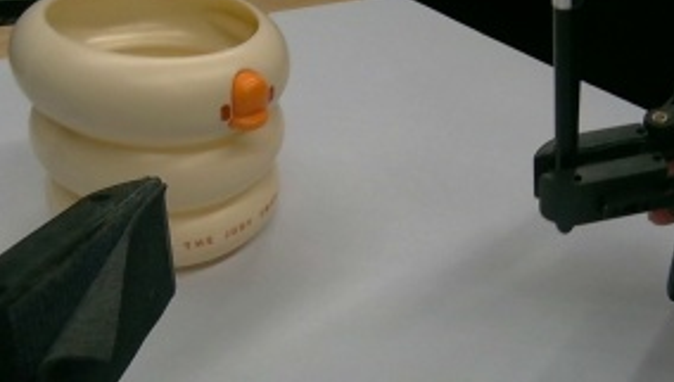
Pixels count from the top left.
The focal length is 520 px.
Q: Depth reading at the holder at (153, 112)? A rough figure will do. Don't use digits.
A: eighteen centimetres
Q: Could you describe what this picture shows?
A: A cream container shaped like stacked rings, with an orange beak and small reddish lettering, stands on a pale surface with a dark gripper finger in front and a black mechanical part to the right.
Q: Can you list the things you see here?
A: I see a cream ringed container with an orange beak, a dark angular gripper finger, and a black jointed device with an upright rod.
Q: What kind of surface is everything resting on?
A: It is a plain, smooth, pale grey or white surface.
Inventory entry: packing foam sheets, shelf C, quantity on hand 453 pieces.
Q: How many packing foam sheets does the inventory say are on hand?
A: The inventory lists 453 pieces on hand.
